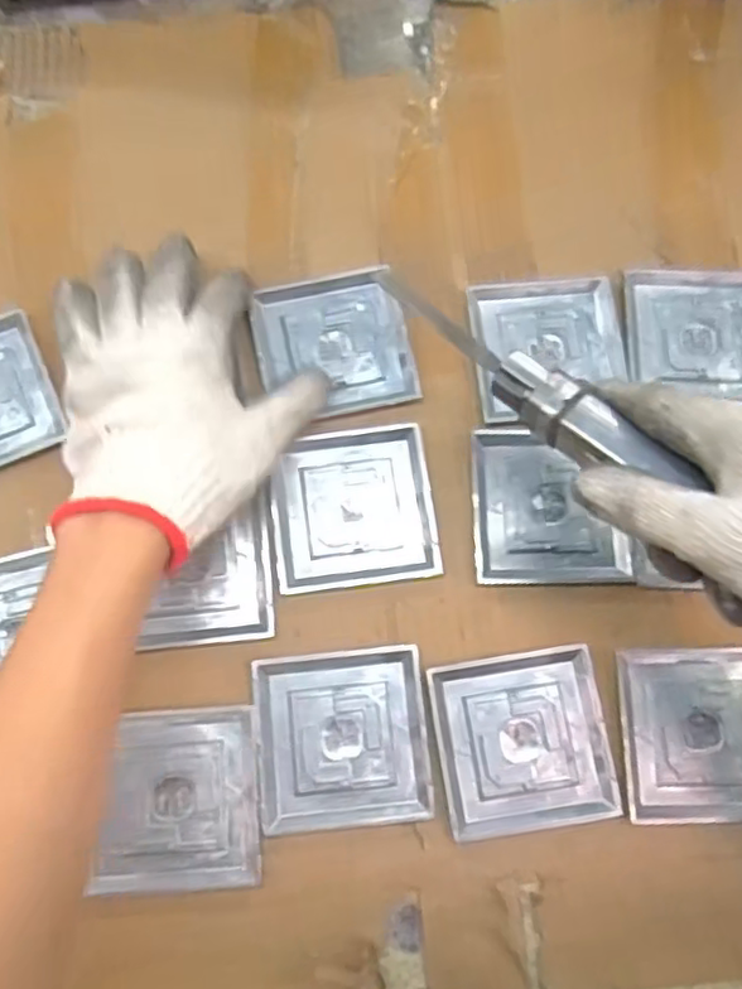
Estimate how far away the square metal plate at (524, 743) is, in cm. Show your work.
Edge pixels: (509, 654), (538, 830)
Physical span ≈ 9.6 cm
Apparent span = √((538 − 509)² + (830 − 654)²) = 178 px
Focal length ≈ 760 px
Depth = focal length × physical span ÷ apparent span = 760 × 9.6 ÷ 178 = 41.0 cm
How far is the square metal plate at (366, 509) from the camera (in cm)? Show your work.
Edge pixels: (271, 518), (432, 499)
Physical span ≈ 9.4 cm
Apparent span = √((432 − 271)² + (518 − 499)²) = 162 px
Depth = focal length × physical span ÷ apparent span = 760 × 9.4 ÷ 162 = 44.1 cm
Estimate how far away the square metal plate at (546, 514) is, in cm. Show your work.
Edge pixels: (473, 540), (629, 541)
Physical span ≈ 9.0 cm
Apparent span = √((629 − 473)² + (541 − 540)²) = 156 px
Depth = focal length × physical span ÷ apparent span = 760 × 9.0 ÷ 156 = 43.8 cm
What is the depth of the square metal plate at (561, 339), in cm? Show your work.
Edge pixels: (476, 368), (624, 347)
Physical span ≈ 9.2 cm
Apparent span = √((624 − 476)² + (368 − 347)²) = 149 px
Depth = focal length × physical span ÷ apparent span = 760 × 9.2 ÷ 149 = 46.9 cm
